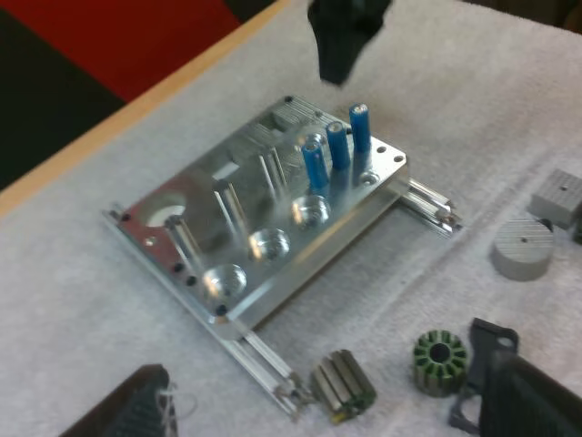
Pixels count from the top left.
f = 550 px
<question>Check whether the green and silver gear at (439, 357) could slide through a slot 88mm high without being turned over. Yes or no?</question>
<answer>Yes.</answer>
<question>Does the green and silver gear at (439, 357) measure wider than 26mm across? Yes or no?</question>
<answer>Yes.</answer>
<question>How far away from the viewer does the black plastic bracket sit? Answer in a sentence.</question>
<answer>The camera is 452mm from the black plastic bracket.</answer>
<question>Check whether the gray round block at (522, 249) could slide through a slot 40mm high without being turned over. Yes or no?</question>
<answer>Yes.</answer>
